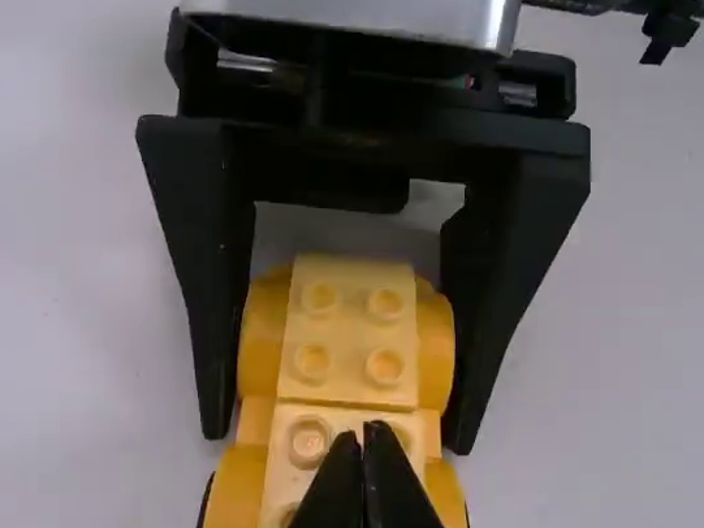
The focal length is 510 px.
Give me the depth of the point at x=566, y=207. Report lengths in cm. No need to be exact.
12 cm
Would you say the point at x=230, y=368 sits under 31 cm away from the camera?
Yes
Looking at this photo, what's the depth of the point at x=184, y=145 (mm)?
108 mm
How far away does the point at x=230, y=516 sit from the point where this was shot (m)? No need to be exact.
0.10 m
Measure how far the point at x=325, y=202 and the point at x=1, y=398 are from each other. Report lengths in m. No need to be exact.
0.11 m
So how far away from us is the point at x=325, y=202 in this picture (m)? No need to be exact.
0.16 m
